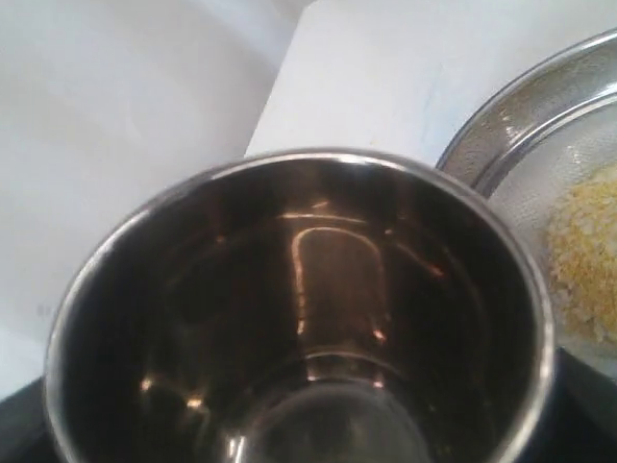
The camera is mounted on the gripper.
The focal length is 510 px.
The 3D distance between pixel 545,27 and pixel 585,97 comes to 4 inches.
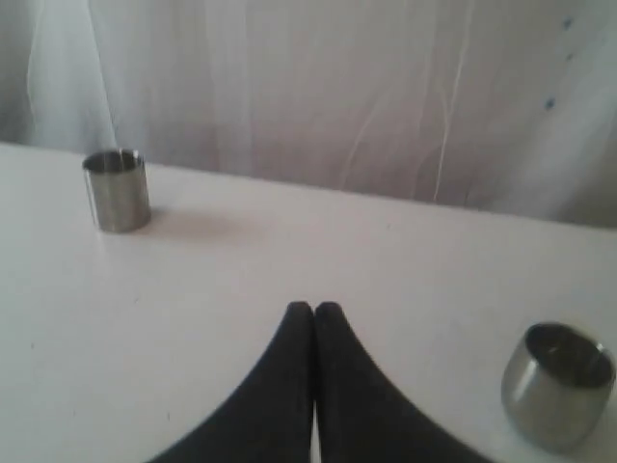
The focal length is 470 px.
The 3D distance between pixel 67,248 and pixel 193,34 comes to 15 inches.
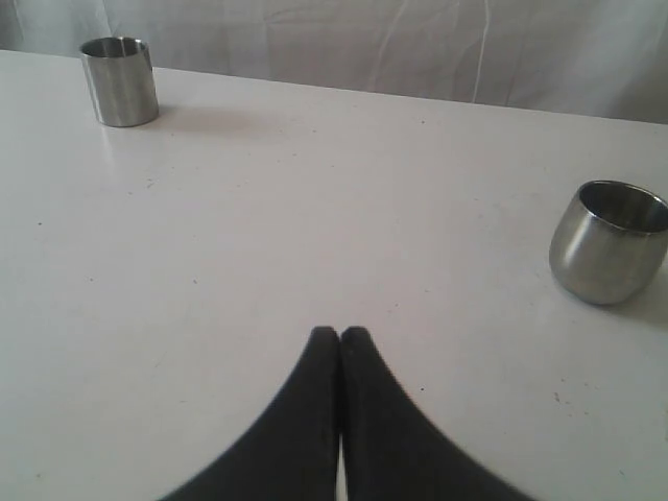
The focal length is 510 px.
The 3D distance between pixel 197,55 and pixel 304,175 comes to 16 inches.
